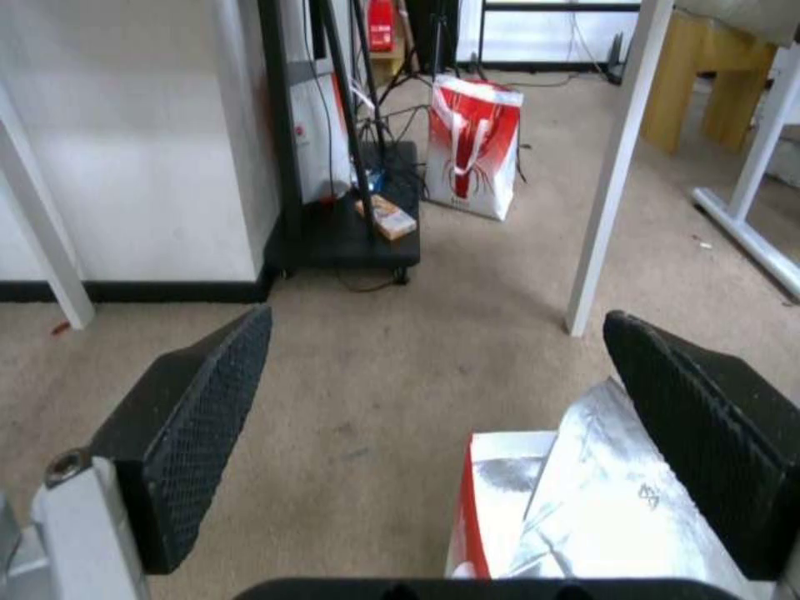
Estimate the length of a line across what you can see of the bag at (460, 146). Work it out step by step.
True span ≈ 28.6 cm
Opposite edges: (428, 143), (516, 152)
Span in pixels = sqrt((516 - 428)^2 + (152 - 143)^2) = 88 px
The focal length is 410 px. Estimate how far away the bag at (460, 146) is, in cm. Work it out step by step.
Distance from the camera = focal length * true span / span in pixels = 410 * 28.6 / 88 = 133.2 cm
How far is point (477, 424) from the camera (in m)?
0.800
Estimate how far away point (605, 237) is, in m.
0.838
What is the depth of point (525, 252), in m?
1.228
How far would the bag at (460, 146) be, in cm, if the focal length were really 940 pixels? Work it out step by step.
Distance from the camera = focal length * true span / span in pixels = 940 * 28.6 / 88 = 305.5 cm
